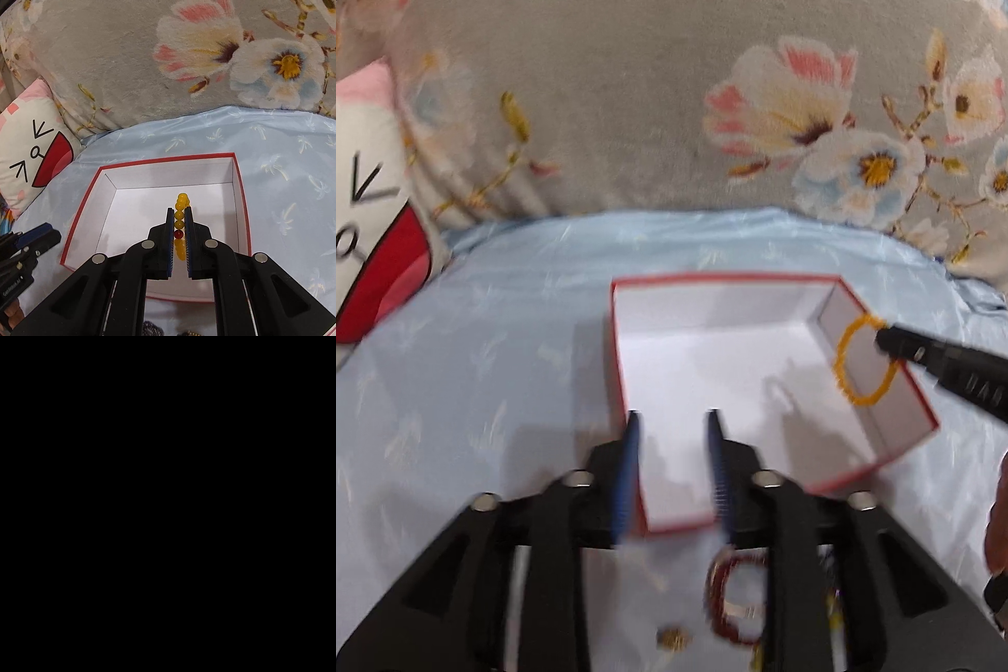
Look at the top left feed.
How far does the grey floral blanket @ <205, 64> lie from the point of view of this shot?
Around 10.2 inches.

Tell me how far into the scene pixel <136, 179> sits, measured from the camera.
Around 10.8 inches.

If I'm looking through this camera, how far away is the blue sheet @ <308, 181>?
Around 7.5 inches.

